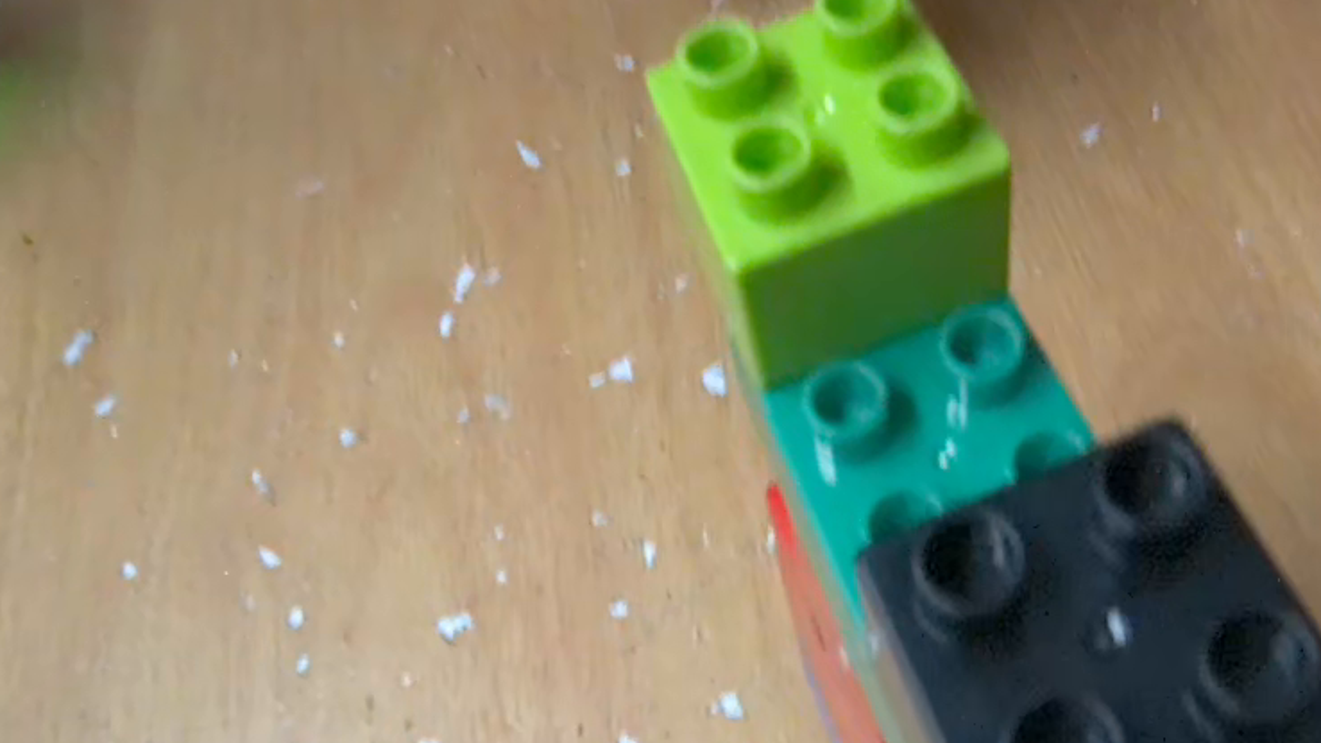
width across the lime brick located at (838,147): 30 mm
